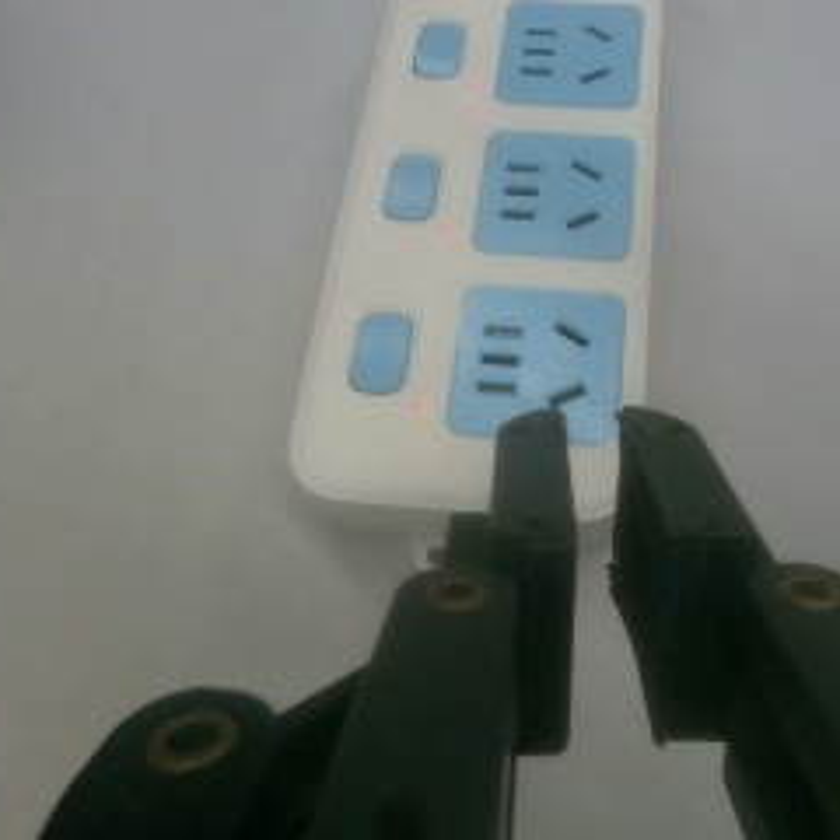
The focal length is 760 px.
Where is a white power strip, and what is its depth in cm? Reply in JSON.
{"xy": [481, 323], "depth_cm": 16.1}
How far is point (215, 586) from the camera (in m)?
0.172
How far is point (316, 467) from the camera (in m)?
0.152
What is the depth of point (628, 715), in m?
0.160
